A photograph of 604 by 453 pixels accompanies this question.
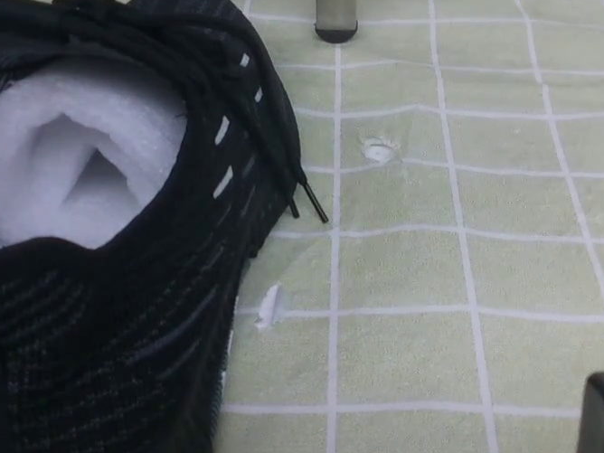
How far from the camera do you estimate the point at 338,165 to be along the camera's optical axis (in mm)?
354

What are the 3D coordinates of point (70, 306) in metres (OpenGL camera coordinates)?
(-0.054, -0.019, -0.191)

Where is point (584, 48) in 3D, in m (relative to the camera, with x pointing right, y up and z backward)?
(0.145, 0.091, -0.423)

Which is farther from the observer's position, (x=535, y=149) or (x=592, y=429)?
(x=535, y=149)

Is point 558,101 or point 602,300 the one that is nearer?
point 602,300

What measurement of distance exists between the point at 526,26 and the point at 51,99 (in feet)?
0.916

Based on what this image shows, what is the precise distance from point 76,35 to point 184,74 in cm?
3.6

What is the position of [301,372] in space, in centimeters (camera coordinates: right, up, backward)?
(0.0, -4.9, -27.2)

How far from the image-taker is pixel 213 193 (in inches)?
9.85

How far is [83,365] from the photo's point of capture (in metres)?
0.199

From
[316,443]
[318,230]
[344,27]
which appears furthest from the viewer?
[344,27]

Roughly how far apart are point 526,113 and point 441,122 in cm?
4.0

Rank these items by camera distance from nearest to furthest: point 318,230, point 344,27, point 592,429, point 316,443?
point 592,429 → point 316,443 → point 318,230 → point 344,27

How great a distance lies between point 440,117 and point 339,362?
15.0 cm

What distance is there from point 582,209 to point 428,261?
7.1 cm

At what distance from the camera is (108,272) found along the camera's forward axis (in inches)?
7.83

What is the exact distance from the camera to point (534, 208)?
33.2 cm

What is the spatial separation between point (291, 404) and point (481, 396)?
61mm

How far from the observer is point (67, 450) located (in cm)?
20.0

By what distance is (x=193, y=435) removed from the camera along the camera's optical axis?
0.760ft

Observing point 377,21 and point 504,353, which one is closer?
point 504,353

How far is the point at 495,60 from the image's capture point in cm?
41.6

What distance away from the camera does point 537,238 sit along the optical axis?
0.319m
